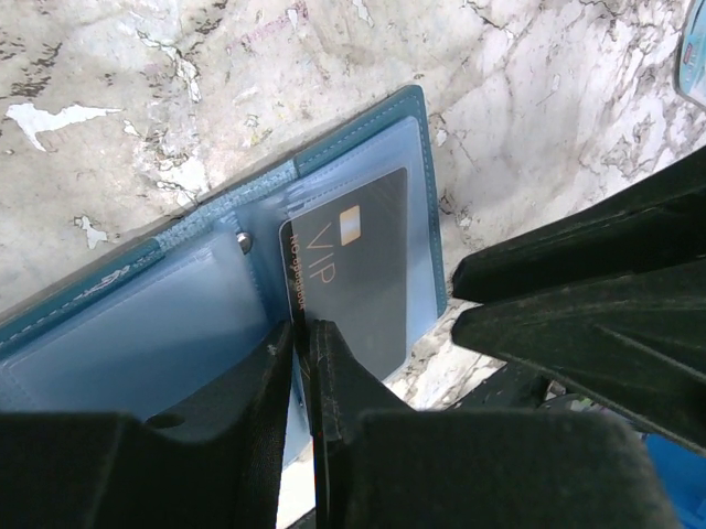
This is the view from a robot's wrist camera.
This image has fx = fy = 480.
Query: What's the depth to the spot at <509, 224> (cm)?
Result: 24.1cm.
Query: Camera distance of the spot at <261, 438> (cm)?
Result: 8.0cm.
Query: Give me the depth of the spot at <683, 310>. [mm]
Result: 118mm.
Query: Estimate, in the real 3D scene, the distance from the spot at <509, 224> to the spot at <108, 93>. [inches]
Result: 7.6in.
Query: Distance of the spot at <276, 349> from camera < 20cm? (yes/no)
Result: Yes.
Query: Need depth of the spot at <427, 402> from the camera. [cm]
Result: 24.9cm.
